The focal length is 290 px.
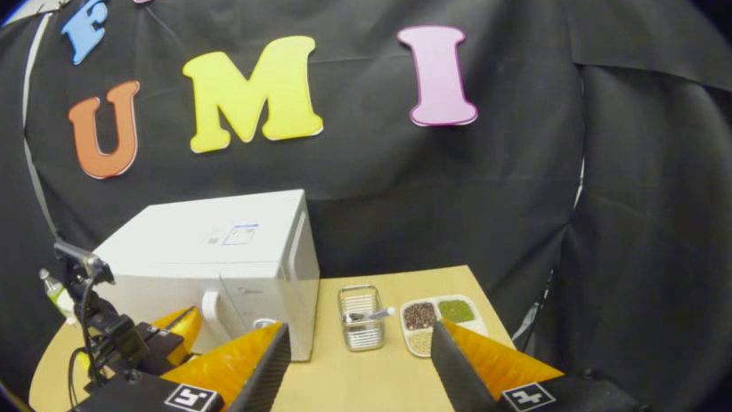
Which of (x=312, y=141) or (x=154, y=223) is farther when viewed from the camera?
(x=312, y=141)

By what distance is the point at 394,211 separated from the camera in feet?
2.51

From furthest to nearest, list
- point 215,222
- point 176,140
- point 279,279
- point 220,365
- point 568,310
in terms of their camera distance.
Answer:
point 568,310 → point 176,140 → point 215,222 → point 279,279 → point 220,365

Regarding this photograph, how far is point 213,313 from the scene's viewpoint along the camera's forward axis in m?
0.31

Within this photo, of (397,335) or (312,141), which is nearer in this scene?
(397,335)

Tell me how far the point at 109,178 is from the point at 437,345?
967 millimetres

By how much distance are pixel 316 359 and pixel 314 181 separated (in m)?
0.48

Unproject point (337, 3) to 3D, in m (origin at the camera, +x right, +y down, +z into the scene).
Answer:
(-0.060, -0.592, 0.548)

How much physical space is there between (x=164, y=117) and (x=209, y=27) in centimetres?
30.8

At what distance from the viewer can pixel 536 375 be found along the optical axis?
7.5 cm

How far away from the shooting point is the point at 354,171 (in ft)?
2.35

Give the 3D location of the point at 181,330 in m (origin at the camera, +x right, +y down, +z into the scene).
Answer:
(-0.231, 0.176, 0.269)

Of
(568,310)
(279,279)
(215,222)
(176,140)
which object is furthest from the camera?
(568,310)

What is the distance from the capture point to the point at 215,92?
1.957ft

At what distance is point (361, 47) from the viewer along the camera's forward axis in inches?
23.75

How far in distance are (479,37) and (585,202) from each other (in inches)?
24.77

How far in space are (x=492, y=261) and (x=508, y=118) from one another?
0.50 meters

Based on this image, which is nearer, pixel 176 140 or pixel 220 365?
pixel 220 365

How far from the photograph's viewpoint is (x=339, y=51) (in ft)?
1.99

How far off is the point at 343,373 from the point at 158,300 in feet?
1.11

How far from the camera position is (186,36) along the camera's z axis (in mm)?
511

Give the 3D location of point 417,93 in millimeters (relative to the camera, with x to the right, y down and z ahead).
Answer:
(130, -317, 651)

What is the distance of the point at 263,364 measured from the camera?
0.09 meters
